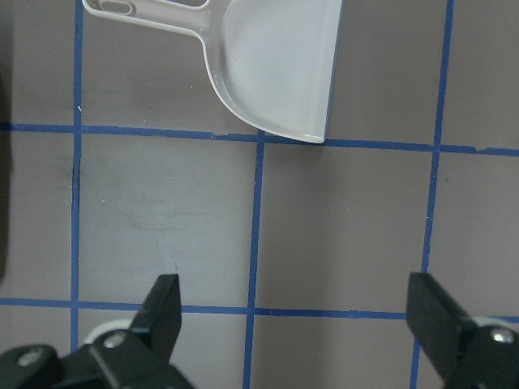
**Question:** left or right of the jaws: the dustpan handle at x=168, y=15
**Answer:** Left.

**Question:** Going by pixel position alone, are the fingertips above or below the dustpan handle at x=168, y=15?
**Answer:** Below.

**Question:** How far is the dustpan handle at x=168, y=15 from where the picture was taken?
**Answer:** ~0.413 meters.

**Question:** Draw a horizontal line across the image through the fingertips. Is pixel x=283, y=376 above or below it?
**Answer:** Below.

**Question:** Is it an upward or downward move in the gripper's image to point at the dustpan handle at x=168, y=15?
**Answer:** Up.

